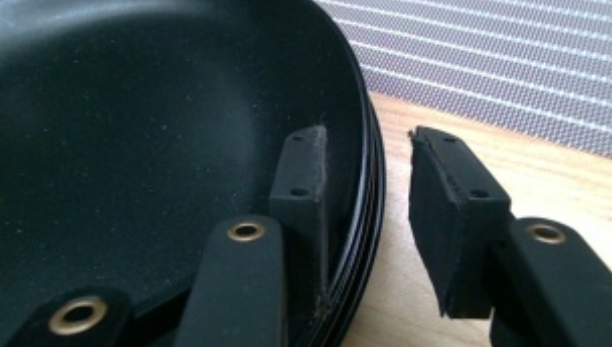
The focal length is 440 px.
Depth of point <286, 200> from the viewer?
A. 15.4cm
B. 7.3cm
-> B
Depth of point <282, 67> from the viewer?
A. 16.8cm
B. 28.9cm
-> A
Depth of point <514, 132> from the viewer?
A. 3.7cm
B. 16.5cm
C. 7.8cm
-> B
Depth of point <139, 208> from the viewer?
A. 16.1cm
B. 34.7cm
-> A
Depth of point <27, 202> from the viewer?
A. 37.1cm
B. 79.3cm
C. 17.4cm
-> C
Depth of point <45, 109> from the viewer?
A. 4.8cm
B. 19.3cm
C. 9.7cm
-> B
